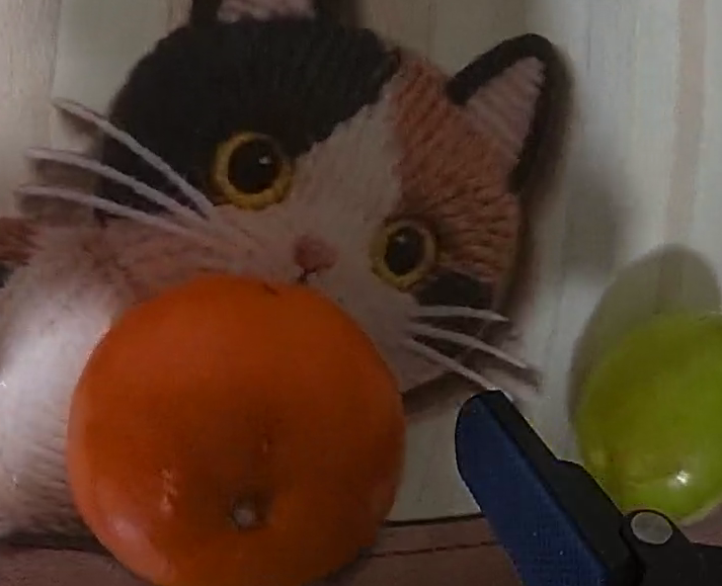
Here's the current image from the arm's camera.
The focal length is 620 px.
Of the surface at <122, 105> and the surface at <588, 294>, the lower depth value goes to the surface at <122, 105>.
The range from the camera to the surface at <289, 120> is 12.5 cm.
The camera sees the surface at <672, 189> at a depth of 16.3 cm.
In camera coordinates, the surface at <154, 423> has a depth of 9.0 cm.
